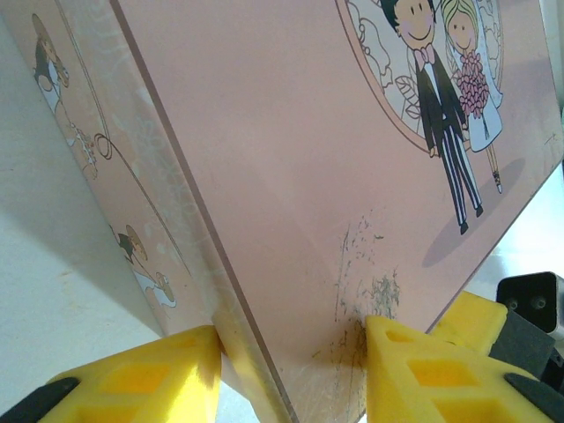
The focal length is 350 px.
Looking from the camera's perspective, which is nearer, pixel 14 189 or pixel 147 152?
pixel 147 152

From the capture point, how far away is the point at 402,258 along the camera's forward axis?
0.105 metres

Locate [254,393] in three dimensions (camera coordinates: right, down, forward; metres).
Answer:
(-0.007, 0.044, 0.082)

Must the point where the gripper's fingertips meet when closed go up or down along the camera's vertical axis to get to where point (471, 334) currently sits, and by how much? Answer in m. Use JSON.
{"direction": "down", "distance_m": 0.023}

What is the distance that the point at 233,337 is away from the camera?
0.078 metres

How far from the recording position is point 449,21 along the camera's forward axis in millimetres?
130

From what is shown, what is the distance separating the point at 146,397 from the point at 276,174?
5.0cm

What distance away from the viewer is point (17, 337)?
0.116 metres

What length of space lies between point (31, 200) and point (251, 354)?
0.323 ft

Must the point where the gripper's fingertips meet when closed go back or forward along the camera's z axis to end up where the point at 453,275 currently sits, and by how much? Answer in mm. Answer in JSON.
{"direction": "forward", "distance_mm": 28}

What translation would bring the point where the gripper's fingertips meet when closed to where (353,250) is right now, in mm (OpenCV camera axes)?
(18, -24, 0)

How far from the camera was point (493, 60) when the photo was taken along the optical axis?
149mm

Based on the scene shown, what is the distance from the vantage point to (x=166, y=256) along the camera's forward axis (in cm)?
9.5

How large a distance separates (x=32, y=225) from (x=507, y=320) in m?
0.207

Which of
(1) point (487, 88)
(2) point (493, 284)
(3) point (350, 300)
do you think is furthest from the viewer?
(2) point (493, 284)

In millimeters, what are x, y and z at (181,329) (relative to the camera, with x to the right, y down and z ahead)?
(-34, 40, 116)

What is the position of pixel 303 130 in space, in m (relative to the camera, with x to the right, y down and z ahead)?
(0.005, -0.020, 0.086)

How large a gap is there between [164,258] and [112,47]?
0.178 feet

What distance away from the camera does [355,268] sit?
9.3 centimetres

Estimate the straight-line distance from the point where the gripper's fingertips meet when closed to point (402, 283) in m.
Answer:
0.039

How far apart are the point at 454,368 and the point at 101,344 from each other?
12.3 centimetres

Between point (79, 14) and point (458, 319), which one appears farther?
point (458, 319)

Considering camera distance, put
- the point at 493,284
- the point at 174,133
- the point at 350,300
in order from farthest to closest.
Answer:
the point at 493,284 → the point at 350,300 → the point at 174,133

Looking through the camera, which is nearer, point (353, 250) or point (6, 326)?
point (353, 250)

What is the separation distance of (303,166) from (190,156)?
28mm

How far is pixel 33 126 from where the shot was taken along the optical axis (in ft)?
0.395

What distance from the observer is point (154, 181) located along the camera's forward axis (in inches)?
3.09
